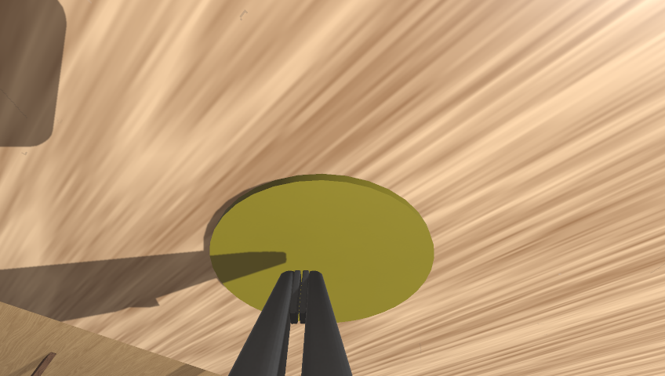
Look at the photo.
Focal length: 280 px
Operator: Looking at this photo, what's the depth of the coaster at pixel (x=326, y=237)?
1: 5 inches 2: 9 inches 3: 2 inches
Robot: 1
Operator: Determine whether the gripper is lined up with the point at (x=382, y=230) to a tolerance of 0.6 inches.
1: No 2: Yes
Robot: 1
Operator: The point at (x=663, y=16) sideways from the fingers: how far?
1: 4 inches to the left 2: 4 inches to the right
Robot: 2
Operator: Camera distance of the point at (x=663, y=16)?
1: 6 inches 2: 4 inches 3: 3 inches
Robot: 3
